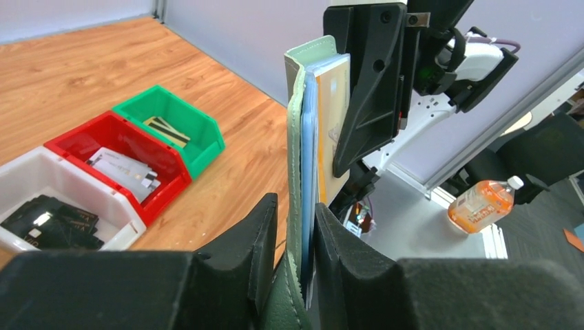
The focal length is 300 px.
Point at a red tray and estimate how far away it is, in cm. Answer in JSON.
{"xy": [108, 130], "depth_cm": 51.6}
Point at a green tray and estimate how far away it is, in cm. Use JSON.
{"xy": [155, 102], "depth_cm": 60.1}
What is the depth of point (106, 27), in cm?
76.8
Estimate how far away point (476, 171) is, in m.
2.160
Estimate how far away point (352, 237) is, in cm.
9.5
